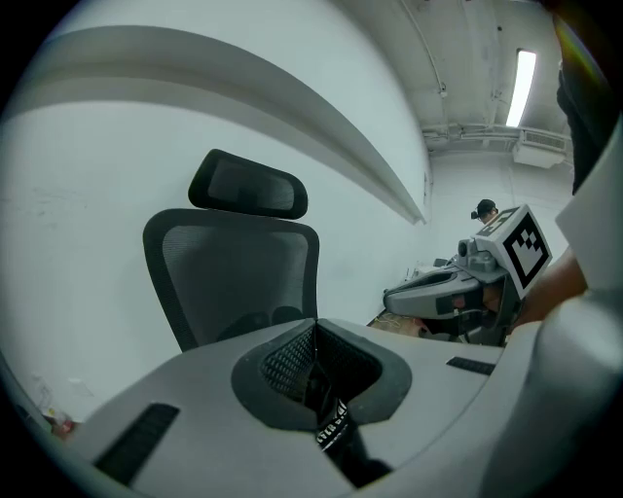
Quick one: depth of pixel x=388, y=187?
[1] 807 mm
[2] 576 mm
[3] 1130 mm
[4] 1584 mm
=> 3
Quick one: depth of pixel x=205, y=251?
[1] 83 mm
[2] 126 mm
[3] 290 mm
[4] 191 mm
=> 3
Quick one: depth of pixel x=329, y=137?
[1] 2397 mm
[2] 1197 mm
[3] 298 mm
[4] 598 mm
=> 4
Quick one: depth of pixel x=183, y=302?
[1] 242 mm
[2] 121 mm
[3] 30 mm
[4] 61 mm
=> 1
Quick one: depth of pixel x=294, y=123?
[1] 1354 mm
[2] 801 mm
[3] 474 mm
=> 3
